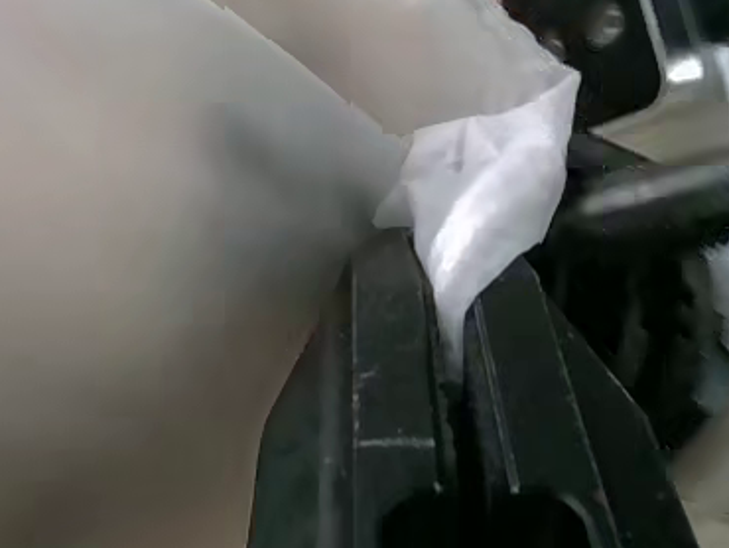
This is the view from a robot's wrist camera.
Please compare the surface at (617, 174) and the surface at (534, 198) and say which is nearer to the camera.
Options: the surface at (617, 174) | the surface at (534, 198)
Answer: the surface at (534, 198)
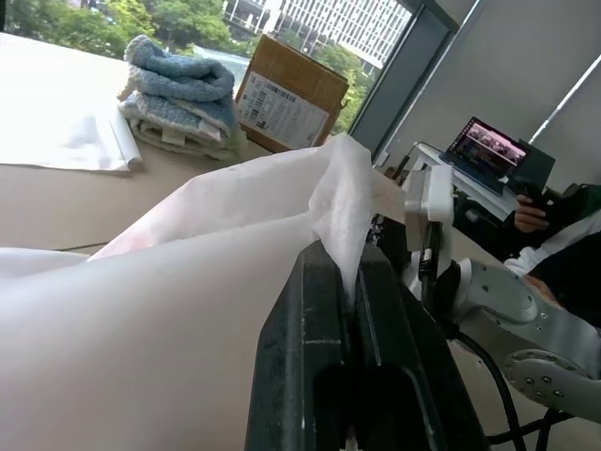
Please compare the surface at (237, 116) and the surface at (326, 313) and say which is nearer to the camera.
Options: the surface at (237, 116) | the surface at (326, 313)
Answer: the surface at (326, 313)
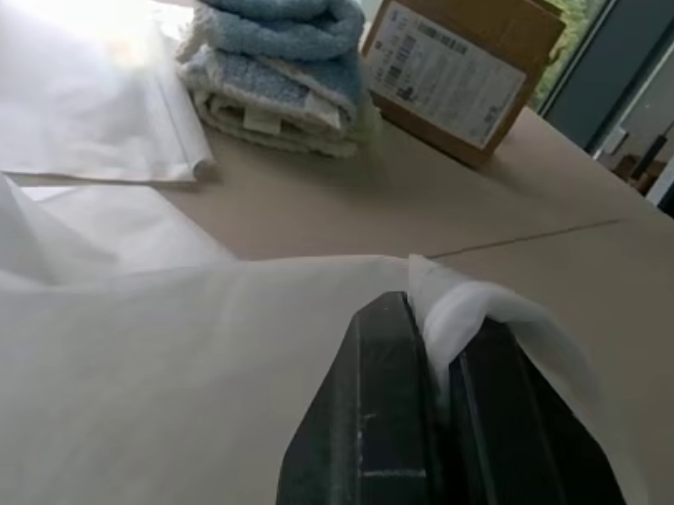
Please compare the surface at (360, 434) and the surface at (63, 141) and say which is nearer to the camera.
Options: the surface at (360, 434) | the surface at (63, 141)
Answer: the surface at (360, 434)
